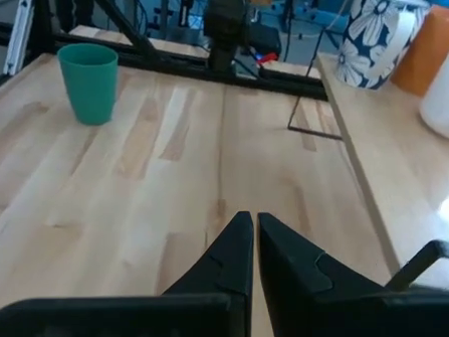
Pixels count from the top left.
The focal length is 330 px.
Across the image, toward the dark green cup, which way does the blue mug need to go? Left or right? Left.
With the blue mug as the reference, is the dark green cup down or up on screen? Down.
